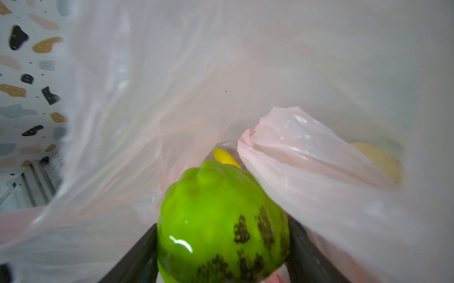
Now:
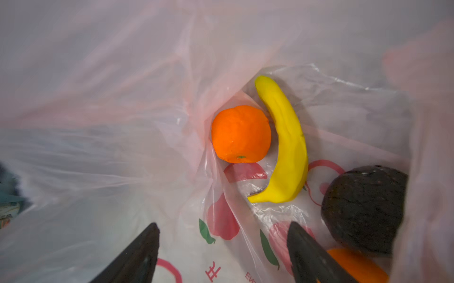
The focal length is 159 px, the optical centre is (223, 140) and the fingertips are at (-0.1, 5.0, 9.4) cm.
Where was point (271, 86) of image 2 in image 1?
[224, 155]
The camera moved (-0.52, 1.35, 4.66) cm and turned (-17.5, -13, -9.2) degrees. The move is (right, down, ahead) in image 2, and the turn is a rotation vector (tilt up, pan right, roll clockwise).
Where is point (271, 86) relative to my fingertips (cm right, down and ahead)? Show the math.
In image 1: (224, 155)
Lens distortion: small, but non-square pixels can throw off triangulation
Depth by eye ≈ 19.9 cm
Right of the camera ≈ 6.1 cm
Down from the camera ≈ -6.3 cm
From the fingertips = (right, down, depth) − fingertips = (6.1, -6.3, 19.9) − (-0.1, 5.0, 9.4) = (6.2, -11.3, 10.5) cm
Is that point where the fingertips would close? no
